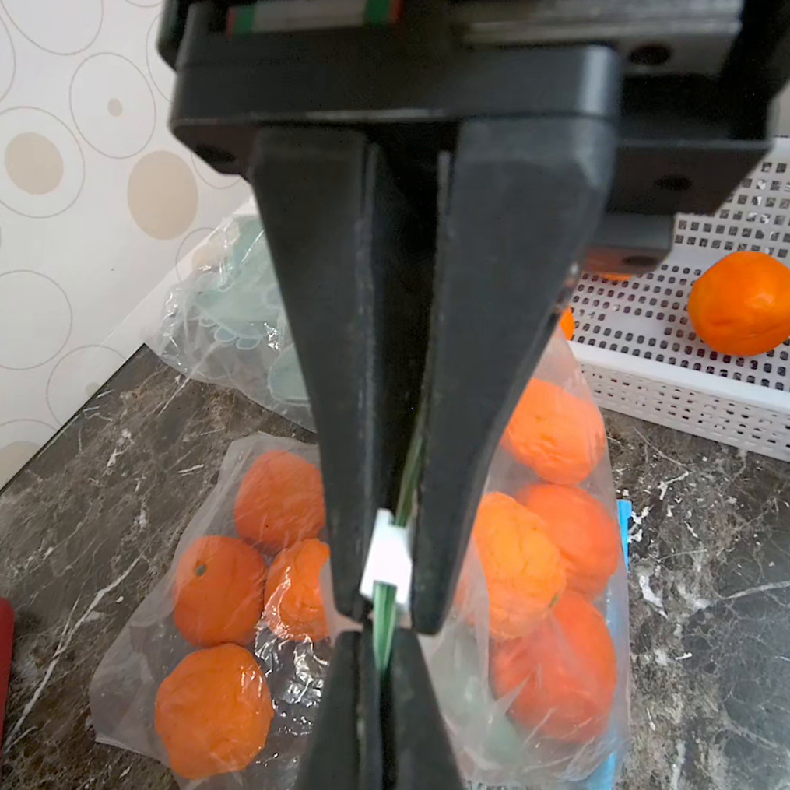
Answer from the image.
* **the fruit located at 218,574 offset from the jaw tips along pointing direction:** 20 centimeters.
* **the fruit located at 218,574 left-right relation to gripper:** Left.
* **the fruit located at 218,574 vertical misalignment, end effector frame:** Down: 20 centimeters.
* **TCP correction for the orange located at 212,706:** Left: 10 centimeters, down: 23 centimeters.
